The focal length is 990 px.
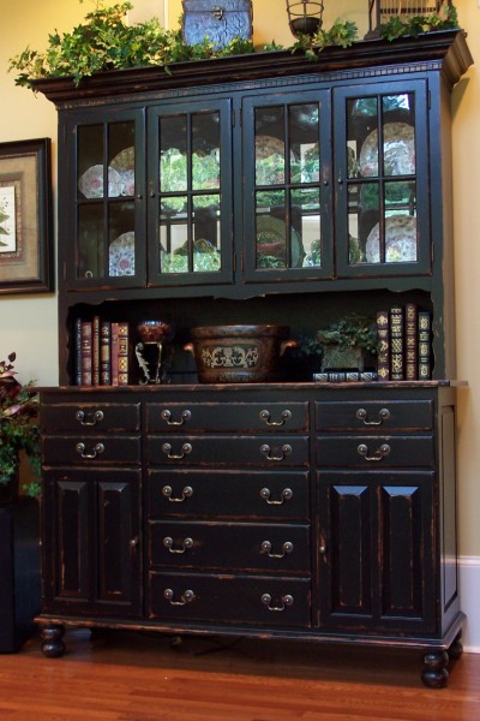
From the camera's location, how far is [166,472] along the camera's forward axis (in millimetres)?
3223

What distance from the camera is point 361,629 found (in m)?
3.01

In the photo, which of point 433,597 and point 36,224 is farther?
point 36,224

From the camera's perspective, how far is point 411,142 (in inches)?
124

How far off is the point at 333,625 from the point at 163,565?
1.91 feet

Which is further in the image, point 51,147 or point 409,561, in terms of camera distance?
point 51,147

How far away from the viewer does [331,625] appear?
9.96ft

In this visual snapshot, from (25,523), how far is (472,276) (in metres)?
1.79

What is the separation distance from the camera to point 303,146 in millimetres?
3256

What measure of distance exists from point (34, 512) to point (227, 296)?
1080mm

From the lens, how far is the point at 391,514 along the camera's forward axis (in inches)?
118

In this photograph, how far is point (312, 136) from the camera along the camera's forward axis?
3244 mm

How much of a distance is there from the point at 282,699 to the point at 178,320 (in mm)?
1465

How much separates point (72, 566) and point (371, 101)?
71.6 inches

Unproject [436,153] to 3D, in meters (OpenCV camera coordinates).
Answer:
(0.62, -0.65, 3.11)

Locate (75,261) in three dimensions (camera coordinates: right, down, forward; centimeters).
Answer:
(-58, -35, 349)

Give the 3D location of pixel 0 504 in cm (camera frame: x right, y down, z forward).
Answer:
(-85, 51, 353)

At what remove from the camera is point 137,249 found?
11.2 ft

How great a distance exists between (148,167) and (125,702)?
1741 millimetres

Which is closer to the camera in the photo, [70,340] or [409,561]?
[409,561]

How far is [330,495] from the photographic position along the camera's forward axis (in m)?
3.05
